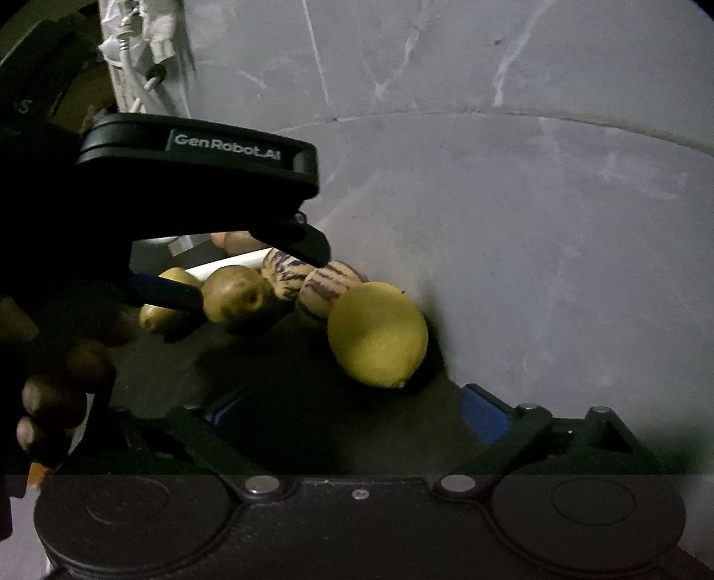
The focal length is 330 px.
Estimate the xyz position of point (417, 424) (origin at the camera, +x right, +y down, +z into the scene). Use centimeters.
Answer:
(3.0, 6.3, 17.0)

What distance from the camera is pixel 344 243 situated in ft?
0.776

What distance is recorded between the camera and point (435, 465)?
0.484ft

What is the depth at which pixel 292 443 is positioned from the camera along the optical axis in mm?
173

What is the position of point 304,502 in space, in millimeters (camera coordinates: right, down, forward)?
(-10, 34, 50)

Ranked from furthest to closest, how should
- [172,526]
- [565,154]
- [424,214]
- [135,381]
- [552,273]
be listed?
[135,381], [424,214], [552,273], [565,154], [172,526]

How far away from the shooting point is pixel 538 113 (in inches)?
3.12

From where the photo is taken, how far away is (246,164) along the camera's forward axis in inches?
3.34

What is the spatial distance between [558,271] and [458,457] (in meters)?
0.099

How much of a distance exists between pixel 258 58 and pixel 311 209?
5.52 inches

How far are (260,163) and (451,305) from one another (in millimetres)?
117

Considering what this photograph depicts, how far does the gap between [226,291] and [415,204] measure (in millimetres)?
161

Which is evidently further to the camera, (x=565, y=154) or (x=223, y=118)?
(x=223, y=118)

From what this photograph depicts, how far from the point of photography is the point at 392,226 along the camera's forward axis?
0.585 ft

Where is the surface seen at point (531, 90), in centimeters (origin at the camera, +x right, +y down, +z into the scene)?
(5.2, -6.5, 7.6)

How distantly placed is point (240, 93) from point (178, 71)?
430mm

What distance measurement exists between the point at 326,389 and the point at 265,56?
0.246 metres

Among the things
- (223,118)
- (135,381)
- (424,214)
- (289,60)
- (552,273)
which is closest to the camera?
(552,273)

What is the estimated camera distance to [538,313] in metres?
0.119

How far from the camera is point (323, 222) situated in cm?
25.1

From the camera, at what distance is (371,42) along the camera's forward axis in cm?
11.5

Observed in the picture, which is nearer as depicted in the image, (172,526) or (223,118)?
(172,526)

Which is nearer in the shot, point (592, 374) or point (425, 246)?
point (592, 374)
